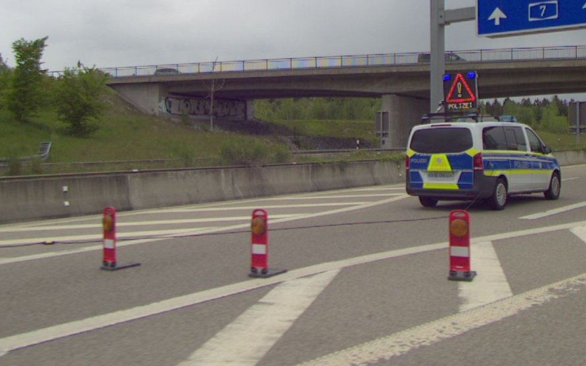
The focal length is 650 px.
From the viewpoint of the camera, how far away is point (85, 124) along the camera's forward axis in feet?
161

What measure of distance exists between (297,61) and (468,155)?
49.2m

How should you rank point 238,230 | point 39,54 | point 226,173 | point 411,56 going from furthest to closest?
point 411,56 → point 39,54 → point 226,173 → point 238,230

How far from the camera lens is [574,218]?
12.8m

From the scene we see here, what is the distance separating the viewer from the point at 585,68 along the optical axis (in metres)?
54.7

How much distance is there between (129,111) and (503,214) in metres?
55.4

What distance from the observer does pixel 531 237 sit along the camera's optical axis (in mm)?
10174

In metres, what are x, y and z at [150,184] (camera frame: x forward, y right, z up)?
(15.73, -3.48, -0.03)

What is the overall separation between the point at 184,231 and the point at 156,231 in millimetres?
533

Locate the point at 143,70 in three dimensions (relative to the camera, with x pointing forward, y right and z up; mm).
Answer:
(67192, -15886, 11425)

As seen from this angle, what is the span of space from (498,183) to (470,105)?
5.86 feet

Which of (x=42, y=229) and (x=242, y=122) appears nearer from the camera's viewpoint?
(x=42, y=229)

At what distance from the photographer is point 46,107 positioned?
48469 millimetres

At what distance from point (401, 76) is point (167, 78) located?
944 inches

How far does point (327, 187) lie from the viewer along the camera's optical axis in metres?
21.0

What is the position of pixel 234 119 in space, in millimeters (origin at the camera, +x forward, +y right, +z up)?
(76226, -7005, 7373)

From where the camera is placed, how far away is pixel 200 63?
6508 centimetres

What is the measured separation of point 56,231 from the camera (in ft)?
37.2

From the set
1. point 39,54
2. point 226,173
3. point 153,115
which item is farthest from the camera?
point 153,115

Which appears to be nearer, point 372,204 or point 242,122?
point 372,204

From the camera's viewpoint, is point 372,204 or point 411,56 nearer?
point 372,204

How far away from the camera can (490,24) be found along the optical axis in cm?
2551

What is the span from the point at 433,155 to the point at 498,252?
219 inches
